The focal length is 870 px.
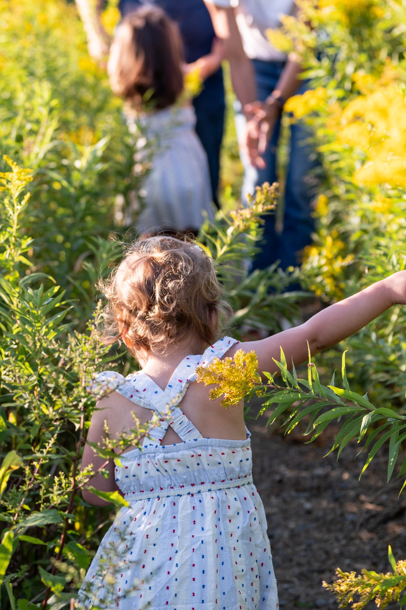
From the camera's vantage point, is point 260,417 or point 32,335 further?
point 260,417

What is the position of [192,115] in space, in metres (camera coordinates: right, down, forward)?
(-0.05, -0.81, 3.71)

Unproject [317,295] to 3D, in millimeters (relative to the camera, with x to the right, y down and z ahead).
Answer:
(341, -30, 2611)

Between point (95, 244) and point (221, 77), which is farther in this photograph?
point (221, 77)

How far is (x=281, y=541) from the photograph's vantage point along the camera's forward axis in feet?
8.79

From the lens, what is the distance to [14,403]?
1.42 metres

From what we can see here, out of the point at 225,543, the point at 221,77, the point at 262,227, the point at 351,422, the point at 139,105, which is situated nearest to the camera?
the point at 351,422

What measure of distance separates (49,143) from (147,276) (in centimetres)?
62

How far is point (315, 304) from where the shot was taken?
3.57 meters

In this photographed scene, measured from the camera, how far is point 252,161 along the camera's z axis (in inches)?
132

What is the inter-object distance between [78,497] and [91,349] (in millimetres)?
490

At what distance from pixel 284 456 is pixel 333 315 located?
1.60 meters

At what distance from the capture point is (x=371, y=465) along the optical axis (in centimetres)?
302

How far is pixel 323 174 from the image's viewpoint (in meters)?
3.66

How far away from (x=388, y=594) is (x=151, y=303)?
71cm

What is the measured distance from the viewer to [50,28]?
131 inches

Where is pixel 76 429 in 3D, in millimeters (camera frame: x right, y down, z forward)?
(-244, 241, 1682)

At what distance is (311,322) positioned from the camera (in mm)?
1609

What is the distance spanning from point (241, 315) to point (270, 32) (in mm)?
1119

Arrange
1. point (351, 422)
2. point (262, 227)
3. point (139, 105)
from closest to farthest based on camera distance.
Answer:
point (351, 422)
point (262, 227)
point (139, 105)

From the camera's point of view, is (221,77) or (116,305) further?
(221,77)

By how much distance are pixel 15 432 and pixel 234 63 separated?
262cm

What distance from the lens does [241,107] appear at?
396 cm
